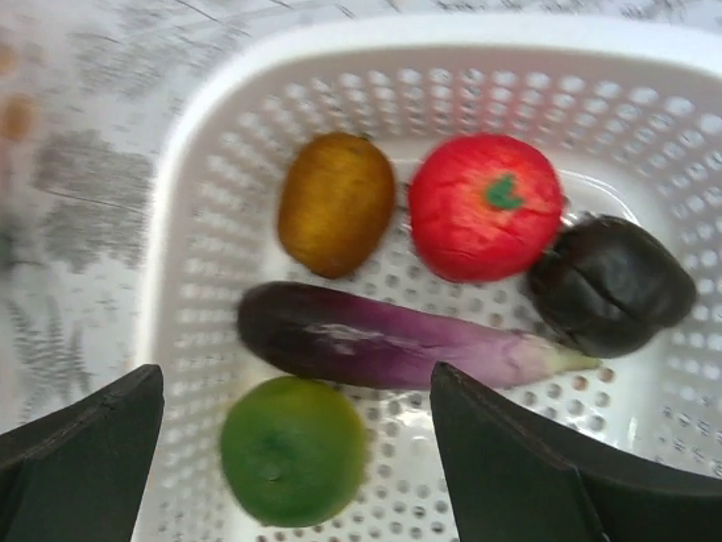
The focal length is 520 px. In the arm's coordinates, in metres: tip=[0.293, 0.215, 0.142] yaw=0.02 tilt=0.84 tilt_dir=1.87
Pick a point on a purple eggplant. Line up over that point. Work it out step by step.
Purple eggplant: at (380, 339)
Spot straight below the gripper: (357, 339)
Error right in the picture ≈ 0.010 m
Error up in the picture ≈ 0.000 m
Picture right, in the arm's axes = (cos(yaw), sin(yaw)) = (cos(0.02), sin(0.02)) = (1.000, 0.020)
Picture up, in the arm's axes = (-sin(yaw), cos(yaw)) = (-0.020, 1.000)
Move = error right × picture right + error up × picture up = 0.010 × (1.000, 0.020) + 0.000 × (-0.020, 1.000) = (0.010, 0.000) m
Target = tip + move = (0.293, 0.215) + (0.010, 0.000) = (0.303, 0.215) m
Length of the move = √(0.010² + 0.000²) = 0.010 m
Lined up before moving (within 0.02 m)? 0.010 < 0.02, so yes
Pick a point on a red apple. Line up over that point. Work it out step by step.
Red apple: at (484, 205)
Spot straight below the gripper: (357, 339)
Error right in the picture ≈ 0.052 m
Error up in the picture ≈ 0.055 m
Picture right, in the arm's axes = (cos(yaw), sin(yaw)) = (cos(0.02), sin(0.02)) = (1.000, 0.020)
Picture up, in the arm's axes = (-sin(yaw), cos(yaw)) = (-0.020, 1.000)
Move = error right × picture right + error up × picture up = 0.052 × (1.000, 0.020) + 0.055 × (-0.020, 1.000) = (0.051, 0.056) m
Target = tip + move = (0.293, 0.215) + (0.051, 0.056) = (0.344, 0.271) m
Length of the move = √(0.051² + 0.056²) = 0.076 m
Lined up before moving (within 0.02 m)? 0.076 ≥ 0.02, so no
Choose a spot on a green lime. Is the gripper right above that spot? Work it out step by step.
Green lime: at (293, 449)
Spot straight below the gripper: (357, 339)
Error right in the picture ≈ -0.026 m
Error up in the picture ≈ -0.049 m
Picture right, in the arm's axes = (cos(yaw), sin(yaw)) = (cos(0.02), sin(0.02)) = (1.000, 0.020)
Picture up, in the arm's axes = (-sin(yaw), cos(yaw)) = (-0.020, 1.000)
Move = error right × picture right + error up × picture up = -0.026 × (1.000, 0.020) + (-0.049) × (-0.020, 1.000) = (-0.025, -0.050) m
Target = tip + move = (0.293, 0.215) + (-0.025, -0.050) = (0.268, 0.165) m
Length of the move = √((-0.025)² + (-0.050)²) = 0.056 m
Lined up (within 0.02 m)? 0.056 ≥ 0.02, so no
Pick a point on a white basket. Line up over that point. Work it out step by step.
White basket: at (189, 253)
Spot straight below the gripper: (357, 339)
Error right in the picture ≈ -0.071 m
Error up in the picture ≈ 0.038 m
Picture right, in the arm's axes = (cos(yaw), sin(yaw)) = (cos(0.02), sin(0.02)) = (1.000, 0.020)
Picture up, in the arm's axes = (-sin(yaw), cos(yaw)) = (-0.020, 1.000)
Move = error right × picture right + error up × picture up = -0.071 × (1.000, 0.020) + 0.038 × (-0.020, 1.000) = (-0.072, 0.037) m
Target = tip + move = (0.293, 0.215) + (-0.072, 0.037) = (0.221, 0.252) m
Length of the move = √((-0.072)² + 0.037²) = 0.081 m
Lined up before moving (within 0.02 m)? 0.081 ≥ 0.02, so no
